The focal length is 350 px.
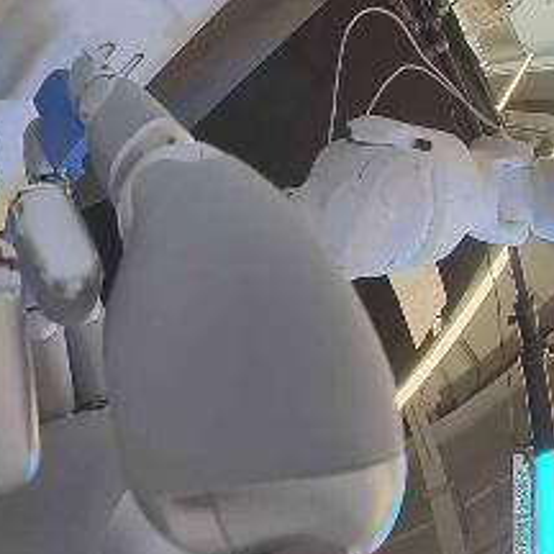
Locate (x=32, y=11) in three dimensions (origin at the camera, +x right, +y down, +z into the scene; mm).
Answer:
(-77, -72, 80)

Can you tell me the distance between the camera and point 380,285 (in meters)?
1.200

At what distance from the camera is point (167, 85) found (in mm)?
291

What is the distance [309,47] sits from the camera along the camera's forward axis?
633 mm

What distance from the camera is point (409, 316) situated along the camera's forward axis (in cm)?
126.6

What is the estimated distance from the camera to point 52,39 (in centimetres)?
9.8

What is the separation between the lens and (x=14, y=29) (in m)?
0.080

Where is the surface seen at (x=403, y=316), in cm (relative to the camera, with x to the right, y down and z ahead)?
(45.7, 11.9, 126.0)

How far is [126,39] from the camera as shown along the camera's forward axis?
0.144m

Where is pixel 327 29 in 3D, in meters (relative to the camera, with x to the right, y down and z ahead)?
(0.124, -0.375, 0.629)

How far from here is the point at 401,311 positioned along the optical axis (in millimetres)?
1252

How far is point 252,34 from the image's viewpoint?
0.375 m

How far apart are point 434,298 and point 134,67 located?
1345 mm
